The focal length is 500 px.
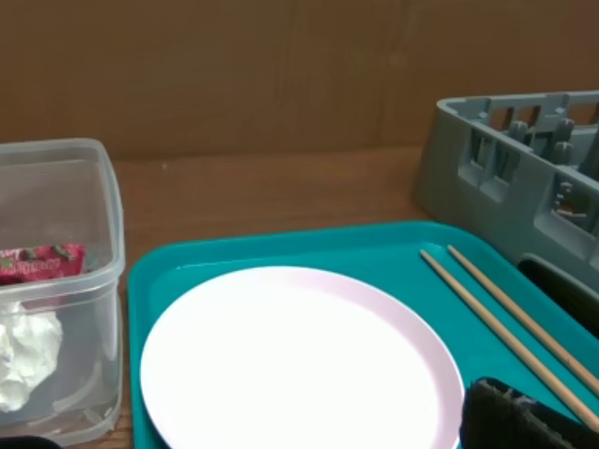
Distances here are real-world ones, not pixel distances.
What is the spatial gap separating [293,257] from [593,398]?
220mm

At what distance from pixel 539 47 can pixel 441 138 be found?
270mm

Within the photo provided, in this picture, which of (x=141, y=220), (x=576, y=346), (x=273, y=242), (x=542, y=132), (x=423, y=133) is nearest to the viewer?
(x=576, y=346)

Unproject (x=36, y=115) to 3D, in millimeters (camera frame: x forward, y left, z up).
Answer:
(532, 298, 124)

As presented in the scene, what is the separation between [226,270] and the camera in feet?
1.34

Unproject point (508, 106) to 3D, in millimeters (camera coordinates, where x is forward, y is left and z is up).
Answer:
(551, -212, 122)

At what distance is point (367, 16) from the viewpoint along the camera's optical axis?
0.59m

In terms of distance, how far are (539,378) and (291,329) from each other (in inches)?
6.22

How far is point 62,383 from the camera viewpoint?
242mm

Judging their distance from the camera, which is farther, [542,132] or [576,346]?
[542,132]

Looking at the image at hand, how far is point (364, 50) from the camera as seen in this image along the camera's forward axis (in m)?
0.61

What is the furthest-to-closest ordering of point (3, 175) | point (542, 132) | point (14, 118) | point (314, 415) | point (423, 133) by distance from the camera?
1. point (423, 133)
2. point (542, 132)
3. point (14, 118)
4. point (3, 175)
5. point (314, 415)

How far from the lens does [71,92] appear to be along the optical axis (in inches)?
20.91

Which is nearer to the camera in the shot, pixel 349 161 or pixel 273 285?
pixel 273 285

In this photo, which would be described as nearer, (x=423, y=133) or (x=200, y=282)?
(x=200, y=282)

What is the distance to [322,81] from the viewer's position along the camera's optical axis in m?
0.61

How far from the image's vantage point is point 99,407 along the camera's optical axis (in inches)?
10.50

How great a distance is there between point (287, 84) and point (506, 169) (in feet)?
0.88

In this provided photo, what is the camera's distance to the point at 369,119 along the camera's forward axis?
655 mm

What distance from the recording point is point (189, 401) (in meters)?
0.28

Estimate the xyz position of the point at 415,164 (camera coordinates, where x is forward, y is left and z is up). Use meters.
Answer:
(0.638, -0.138, 0.073)

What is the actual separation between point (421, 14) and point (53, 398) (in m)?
0.56

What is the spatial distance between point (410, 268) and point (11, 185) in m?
0.32
